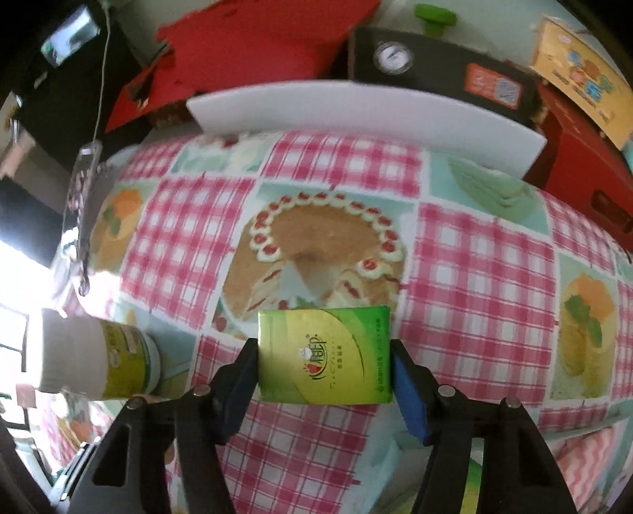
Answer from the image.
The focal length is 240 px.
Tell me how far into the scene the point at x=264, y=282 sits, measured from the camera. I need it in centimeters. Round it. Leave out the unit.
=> 15
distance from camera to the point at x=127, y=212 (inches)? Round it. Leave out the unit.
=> 8
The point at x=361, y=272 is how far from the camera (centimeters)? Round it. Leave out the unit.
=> 15
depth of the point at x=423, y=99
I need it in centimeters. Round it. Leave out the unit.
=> 16
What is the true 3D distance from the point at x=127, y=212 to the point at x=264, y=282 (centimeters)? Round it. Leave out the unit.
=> 20
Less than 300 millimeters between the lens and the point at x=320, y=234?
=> Yes
